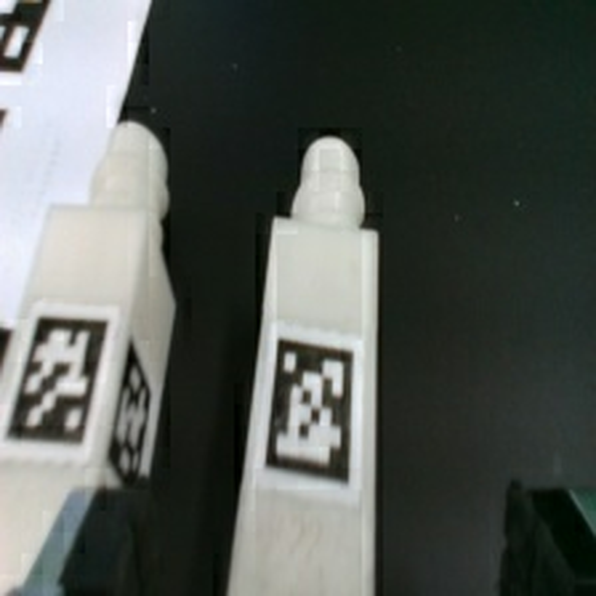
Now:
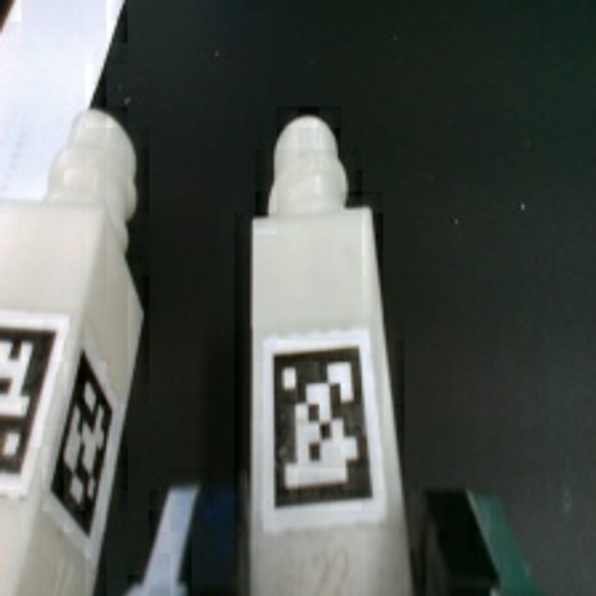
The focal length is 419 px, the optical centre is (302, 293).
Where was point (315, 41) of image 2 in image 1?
[326, 52]
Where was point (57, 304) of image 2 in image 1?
[108, 297]
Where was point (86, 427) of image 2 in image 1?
[132, 407]
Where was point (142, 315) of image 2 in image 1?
[174, 306]
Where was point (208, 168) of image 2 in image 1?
[230, 173]
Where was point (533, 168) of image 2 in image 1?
[530, 169]
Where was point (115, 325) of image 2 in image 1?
[155, 317]
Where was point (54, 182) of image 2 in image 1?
[97, 188]
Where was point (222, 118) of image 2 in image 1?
[241, 126]
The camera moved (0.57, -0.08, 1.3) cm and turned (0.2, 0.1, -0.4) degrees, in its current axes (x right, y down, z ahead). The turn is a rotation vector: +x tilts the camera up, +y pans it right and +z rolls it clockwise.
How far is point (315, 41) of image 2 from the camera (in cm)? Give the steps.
In image 1: (326, 52)
Lens distortion: small, but non-square pixels can throw off triangulation
Depth by eye ≈ 17.6 cm
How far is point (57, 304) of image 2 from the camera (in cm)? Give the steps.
In image 1: (108, 297)
Lens distortion: small
Without the rotation = (108, 297) rotated by (-0.2, -0.1, 0.4) degrees = (107, 297)
Parallax in x = 107 - 57 = 50 px
Pixels from centre = 107 - 302 = -195 px
Depth = (focal length * move right - pixels from centre * move ahead) / parallax = (419 * 0.57 - (-195) * 1.3) / 50 = (238.83 - (-253.5)) / 50 = 492.33 / 50 = 9.8 cm
